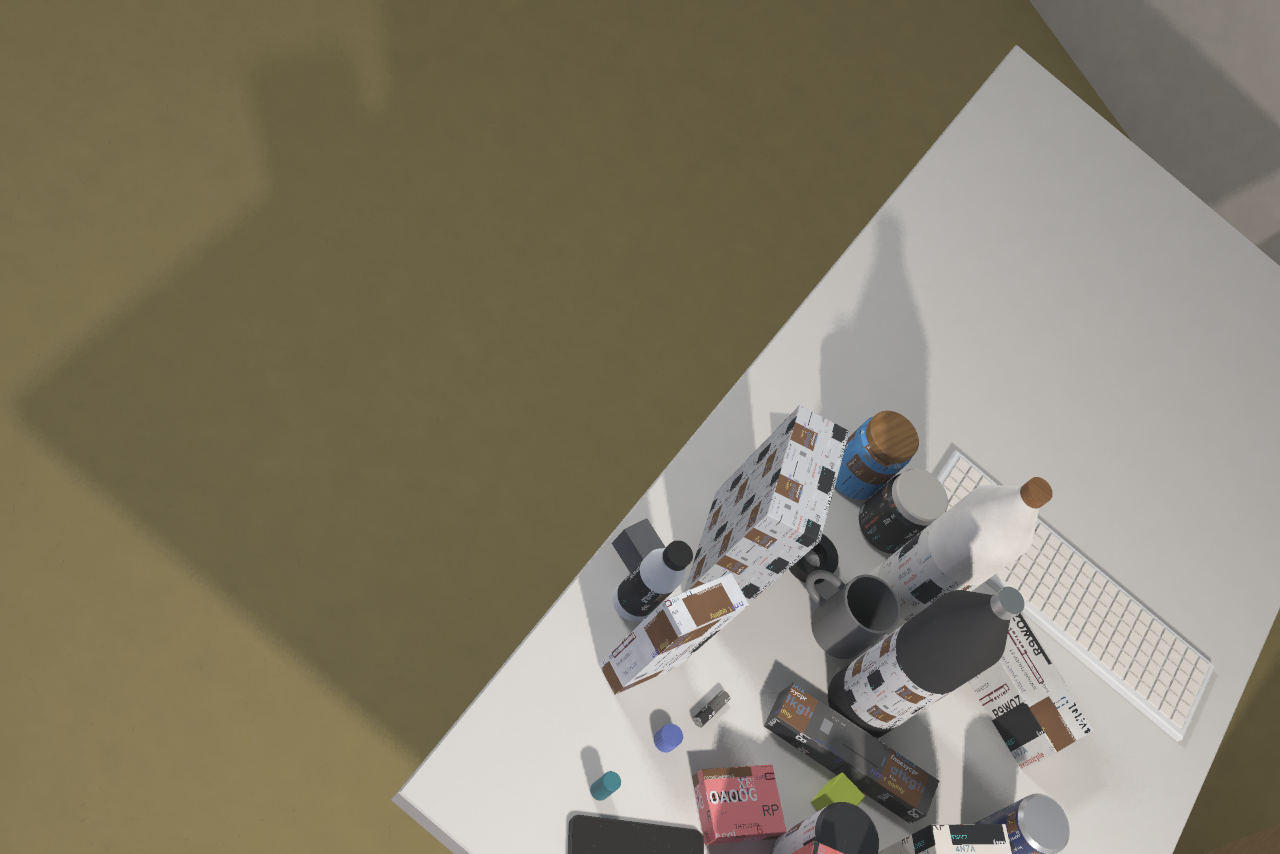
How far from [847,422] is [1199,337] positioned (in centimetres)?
66.7

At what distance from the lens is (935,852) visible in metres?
1.693

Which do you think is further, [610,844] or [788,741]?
[788,741]

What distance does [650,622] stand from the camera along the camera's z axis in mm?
1716

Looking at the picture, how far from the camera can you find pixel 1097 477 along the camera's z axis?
2.254 meters

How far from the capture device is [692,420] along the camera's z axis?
10.438ft

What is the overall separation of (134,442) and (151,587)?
25.5 cm

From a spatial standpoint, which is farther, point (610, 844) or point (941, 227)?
point (941, 227)

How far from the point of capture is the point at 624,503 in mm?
3033

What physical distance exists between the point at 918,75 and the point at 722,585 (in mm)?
2470

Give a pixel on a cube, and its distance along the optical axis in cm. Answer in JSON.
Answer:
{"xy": [837, 793], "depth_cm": 182.7}

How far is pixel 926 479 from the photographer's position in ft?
6.590

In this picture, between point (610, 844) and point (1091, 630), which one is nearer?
point (610, 844)

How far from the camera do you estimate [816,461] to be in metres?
1.796

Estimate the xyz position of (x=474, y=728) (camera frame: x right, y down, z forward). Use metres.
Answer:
(-0.171, 0.312, 1.738)

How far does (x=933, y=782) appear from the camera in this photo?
1.882 m

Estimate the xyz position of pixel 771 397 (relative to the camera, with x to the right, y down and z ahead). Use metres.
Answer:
(0.165, -0.037, 2.101)

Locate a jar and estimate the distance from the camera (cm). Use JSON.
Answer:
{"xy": [876, 454], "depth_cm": 199.5}

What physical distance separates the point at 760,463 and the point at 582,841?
45.3 cm
